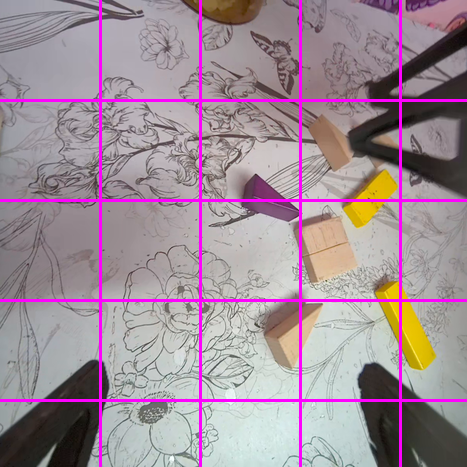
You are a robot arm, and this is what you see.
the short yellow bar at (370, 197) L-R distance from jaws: Right: 175 mm.
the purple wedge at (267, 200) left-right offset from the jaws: Right: 34 mm.
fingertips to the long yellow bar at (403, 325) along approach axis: 161 mm.
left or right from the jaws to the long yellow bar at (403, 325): Right.
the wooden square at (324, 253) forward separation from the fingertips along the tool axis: 186 mm.
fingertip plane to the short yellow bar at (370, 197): 255 mm.
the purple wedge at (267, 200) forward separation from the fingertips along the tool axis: 186 mm.
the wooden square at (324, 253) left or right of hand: Right.
